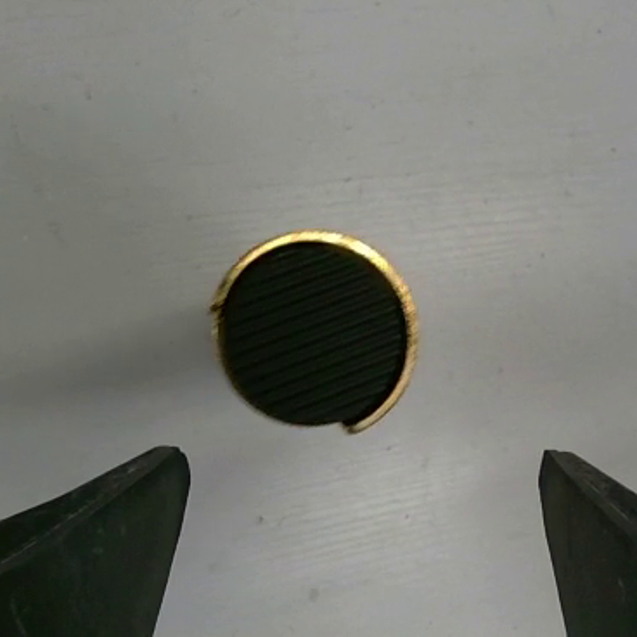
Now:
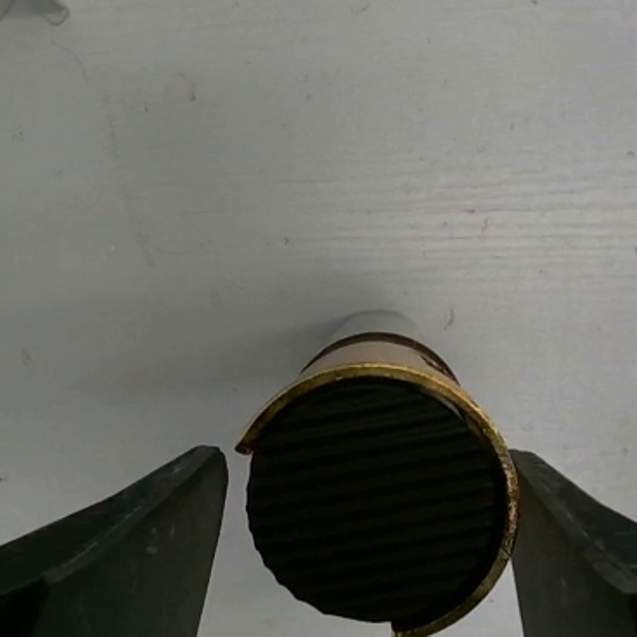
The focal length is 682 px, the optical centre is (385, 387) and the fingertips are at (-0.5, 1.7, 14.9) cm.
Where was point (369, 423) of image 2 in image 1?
[309, 279]
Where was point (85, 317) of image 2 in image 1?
[6, 303]
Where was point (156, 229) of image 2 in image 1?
[67, 216]
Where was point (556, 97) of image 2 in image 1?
[405, 81]
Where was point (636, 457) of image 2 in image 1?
[509, 375]
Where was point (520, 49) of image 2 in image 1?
[370, 42]
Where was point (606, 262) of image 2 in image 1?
[463, 213]
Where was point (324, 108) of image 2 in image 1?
[210, 100]
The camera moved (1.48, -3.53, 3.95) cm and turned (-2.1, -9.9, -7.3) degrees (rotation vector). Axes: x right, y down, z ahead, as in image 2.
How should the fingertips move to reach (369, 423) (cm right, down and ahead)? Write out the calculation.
In image 1: (309, 279)
Lens distortion: small
With the camera's turn undone = (309, 279) rotated by (2.1, 9.9, 7.3) degrees = (443, 252)
Shift in y = 252 - 423 = -171 px
Pixels from centre = 252 - 387 = -135 px
Depth = (focal length × move down - pixels from centre × move ahead) / shift = (682 × (-3.53) - (-135) × 3.95) / (-171) = (-2407.46 - (-533.25)) / (-171) = -1874.21 / (-171) = 11.0 cm
Right of the camera = (x - centre x) × depth / focal length = (369 - 385) × 11.0 / 682 = -0.3 cm
Down from the camera = (y - centre y) × depth / focal length = (423 - 387) × 11.0 / 682 = 0.6 cm
From the fingertips = (right, down, depth) - fingertips = (-0.3, 0.6, 11.0) - (-0.5, 1.7, 14.9) = (0.2, -1.1, -3.9) cm
Is that point where the fingertips would close? no
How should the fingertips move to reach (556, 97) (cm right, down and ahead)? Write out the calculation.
In image 1: (405, 81)
Lens distortion: small
With the camera's turn undone = (405, 81) rotated by (2.1, 9.9, 7.3) degrees = (568, 55)
Shift in y = 55 - 97 = -42 px
Pixels from centre = 55 - 387 = -332 px
Depth = (focal length × move down - pixels from centre × move ahead) / shift = (682 × (-3.53) - (-332) × 3.95) / (-42) = (-2407.46 - (-1311.4)) / (-42) = -1096.06 / (-42) = 26.1 cm
Right of the camera = (x - centre x) × depth / focal length = (556 - 385) × 26.1 / 682 = 6.5 cm
Down from the camera = (y - centre y) × depth / focal length = (97 - 387) × 26.1 / 682 = -11.1 cm
From the fingertips = (right, down, depth) - fingertips = (6.5, -11.1, 26.1) - (-0.5, 1.7, 14.9) = (7.0, -12.8, 11.2) cm
Is that point where the fingertips would close? no
